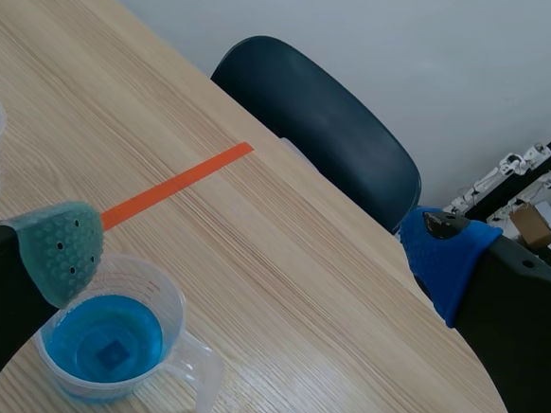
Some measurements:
Prompt: Who's farther from the camera here, the point at (131, 248) or the point at (467, 147)?
(A) the point at (131, 248)
(B) the point at (467, 147)
Response: (B)

Prompt: Who's farther from the camera here, the point at (101, 53) or the point at (242, 22)?
(A) the point at (101, 53)
(B) the point at (242, 22)
Response: (B)

Prompt: Who's farther from the camera here, the point at (346, 183) or the point at (537, 98)?
(A) the point at (346, 183)
(B) the point at (537, 98)
Response: (B)

